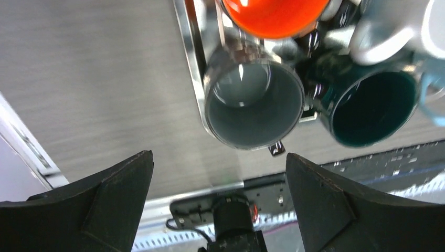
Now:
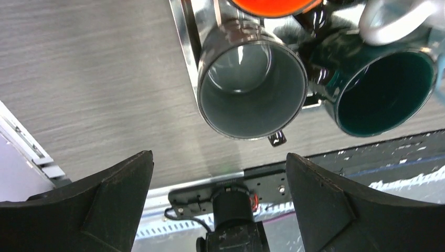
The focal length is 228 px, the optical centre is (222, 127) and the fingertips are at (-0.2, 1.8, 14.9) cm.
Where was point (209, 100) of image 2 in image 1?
[214, 113]
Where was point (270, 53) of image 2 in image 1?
[269, 71]
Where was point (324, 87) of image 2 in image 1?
[319, 102]
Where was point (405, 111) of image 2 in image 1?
[394, 123]
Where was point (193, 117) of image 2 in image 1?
[197, 129]
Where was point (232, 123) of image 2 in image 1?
[235, 133]
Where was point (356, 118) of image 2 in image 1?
[349, 130]
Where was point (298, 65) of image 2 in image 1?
[295, 81]
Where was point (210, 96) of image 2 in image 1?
[215, 109]
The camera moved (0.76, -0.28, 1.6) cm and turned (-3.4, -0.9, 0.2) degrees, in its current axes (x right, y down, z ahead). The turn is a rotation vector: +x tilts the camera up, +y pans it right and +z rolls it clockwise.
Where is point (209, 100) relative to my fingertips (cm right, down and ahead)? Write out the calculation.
Match in image 1: (214, 113)
Lens distortion: small
With the camera's turn undone = (214, 113) rotated by (3.4, 0.9, -0.2) degrees = (217, 99)
Disparity in x = 217 - 209 = 8 px, too small to triangulate
Depth by eye: about 20.8 cm
Right of the camera = (x - centre x) * depth / focal length = (209 - 222) * 20.8 / 228 = -1.2 cm
Down from the camera = (y - centre y) * depth / focal length = (100 - 127) * 20.8 / 228 = -2.5 cm
Offset = (right, down, depth) - fingertips = (-1.2, -2.5, 20.8) - (-0.2, 1.8, 14.9) = (-1.0, -4.3, 5.9) cm
Would the fingertips close on that exact spot? no
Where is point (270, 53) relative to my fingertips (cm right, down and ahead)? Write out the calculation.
Match in image 1: (269, 71)
Lens distortion: small
With the camera's turn undone = (269, 71) rotated by (3.4, 0.9, -0.2) degrees = (273, 56)
Disparity in x = 273 - 270 = 3 px, too small to triangulate
Depth by eye: about 24.9 cm
Right of the camera = (x - centre x) * depth / focal length = (270 - 222) * 24.9 / 228 = 5.2 cm
Down from the camera = (y - centre y) * depth / focal length = (53 - 127) * 24.9 / 228 = -8.1 cm
Offset = (right, down, depth) - fingertips = (5.2, -8.1, 24.9) - (-0.2, 1.8, 14.9) = (5.4, -9.9, 10.0) cm
Would the fingertips close on that exact spot? no
